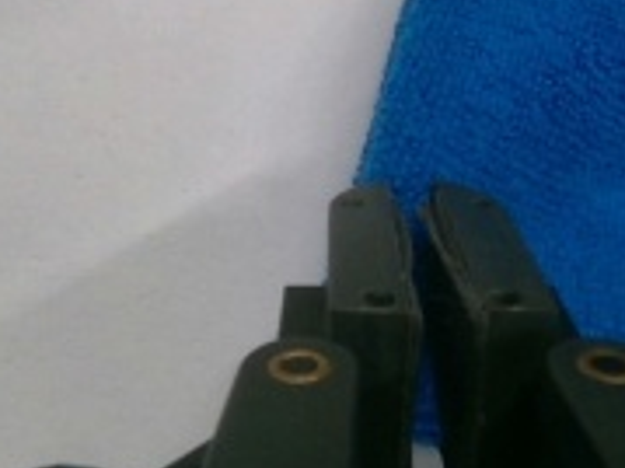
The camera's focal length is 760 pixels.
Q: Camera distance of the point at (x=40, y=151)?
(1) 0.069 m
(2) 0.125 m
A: 2
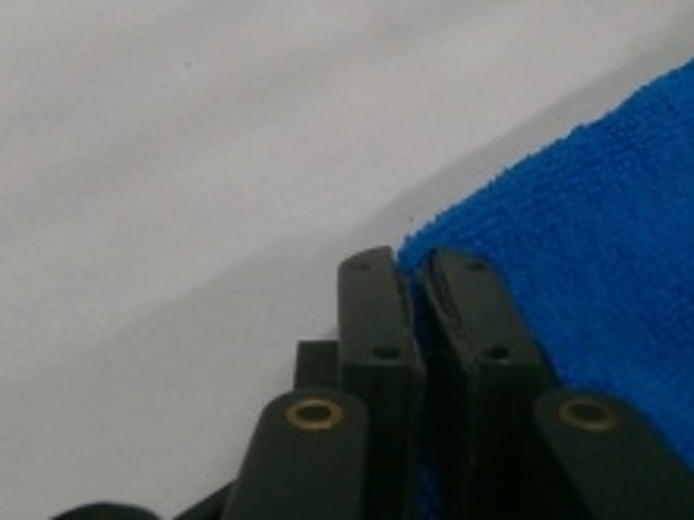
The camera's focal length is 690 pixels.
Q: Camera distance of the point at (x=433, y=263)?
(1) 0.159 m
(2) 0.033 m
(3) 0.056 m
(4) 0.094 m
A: 4
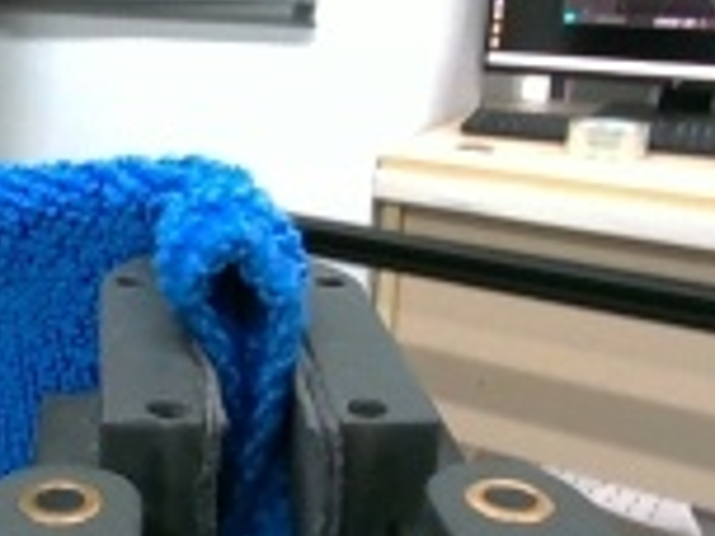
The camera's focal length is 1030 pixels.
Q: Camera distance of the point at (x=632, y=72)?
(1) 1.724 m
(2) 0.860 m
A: 1
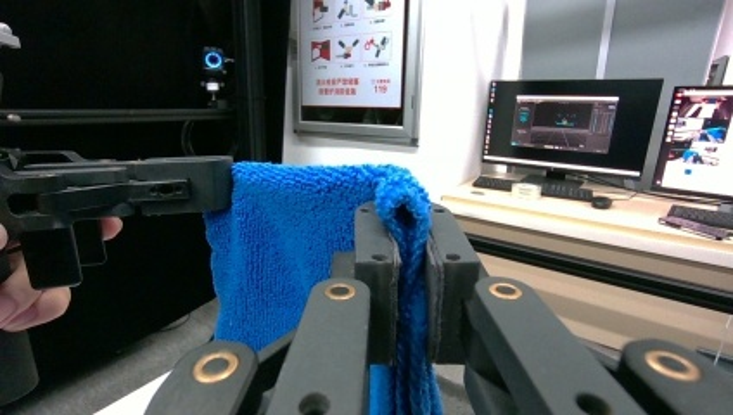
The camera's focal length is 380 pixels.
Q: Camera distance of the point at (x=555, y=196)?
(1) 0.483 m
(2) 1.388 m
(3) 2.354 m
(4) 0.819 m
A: 2
